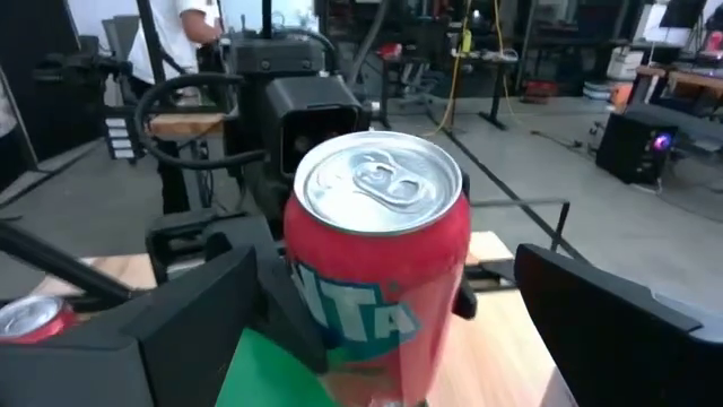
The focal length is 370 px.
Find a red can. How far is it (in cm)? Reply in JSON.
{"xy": [377, 213], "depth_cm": 10.7}
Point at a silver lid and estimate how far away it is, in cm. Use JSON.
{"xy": [377, 182], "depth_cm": 11.7}
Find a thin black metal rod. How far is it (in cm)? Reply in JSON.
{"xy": [20, 244], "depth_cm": 39.2}
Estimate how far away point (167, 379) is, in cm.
6.4
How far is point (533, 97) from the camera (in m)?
4.751
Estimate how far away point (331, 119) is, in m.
0.195
